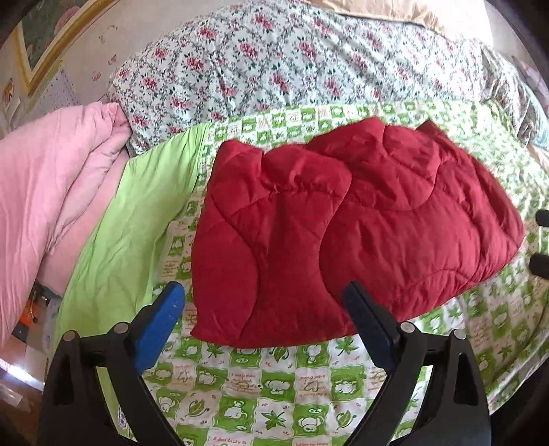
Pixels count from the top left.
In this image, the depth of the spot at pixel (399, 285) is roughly 15.7 centimeters.
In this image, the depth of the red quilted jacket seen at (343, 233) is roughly 19.5 centimeters.
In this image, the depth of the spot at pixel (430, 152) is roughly 22.7 centimeters.
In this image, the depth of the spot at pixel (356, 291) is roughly 9.6 centimeters.
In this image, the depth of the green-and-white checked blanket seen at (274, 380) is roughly 19.1 centimeters.
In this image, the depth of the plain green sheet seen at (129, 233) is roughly 43.2 centimeters.
